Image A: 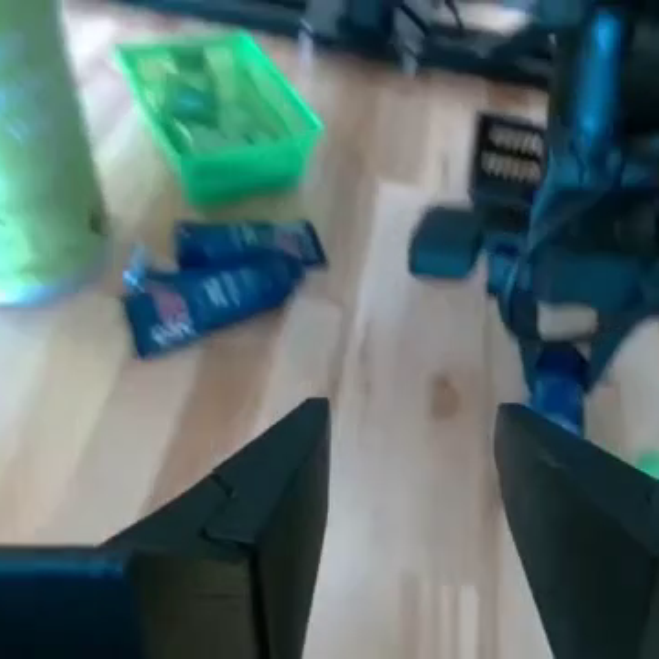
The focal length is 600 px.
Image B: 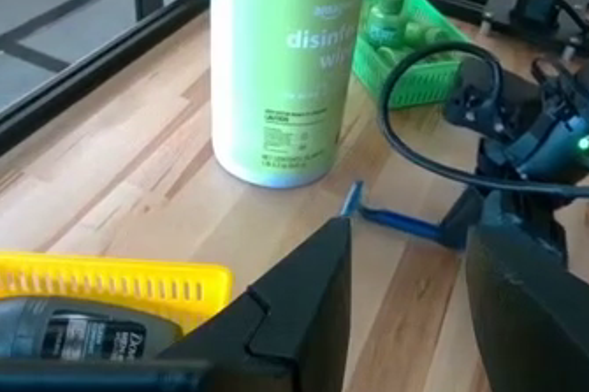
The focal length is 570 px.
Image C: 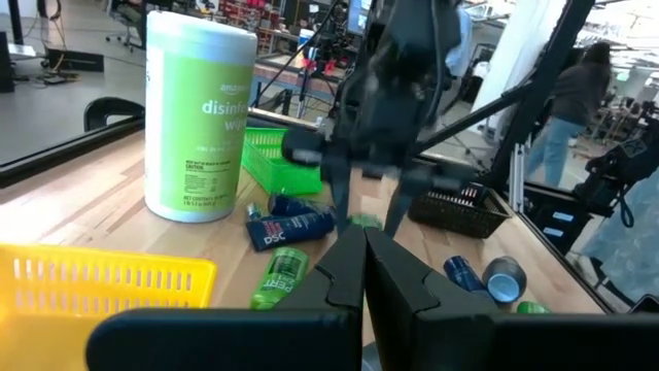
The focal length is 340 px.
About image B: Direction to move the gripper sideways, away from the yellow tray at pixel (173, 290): right.
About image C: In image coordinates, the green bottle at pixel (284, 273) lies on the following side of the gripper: left.
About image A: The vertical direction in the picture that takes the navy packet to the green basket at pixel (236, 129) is up.
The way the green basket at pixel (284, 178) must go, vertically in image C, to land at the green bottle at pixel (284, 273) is down.
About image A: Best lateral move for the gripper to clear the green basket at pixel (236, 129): right.
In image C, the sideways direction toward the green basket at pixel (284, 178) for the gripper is left.
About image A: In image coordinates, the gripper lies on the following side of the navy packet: right.
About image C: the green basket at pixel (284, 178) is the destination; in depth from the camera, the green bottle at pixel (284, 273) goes farther
